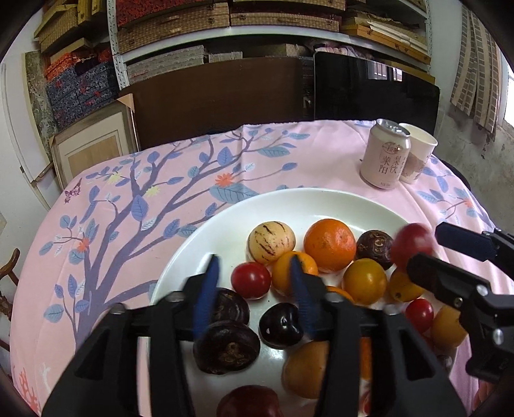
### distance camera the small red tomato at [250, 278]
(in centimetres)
13.4cm.

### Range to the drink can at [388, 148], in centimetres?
20.1cm.

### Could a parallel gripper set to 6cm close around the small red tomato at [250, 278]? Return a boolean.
True

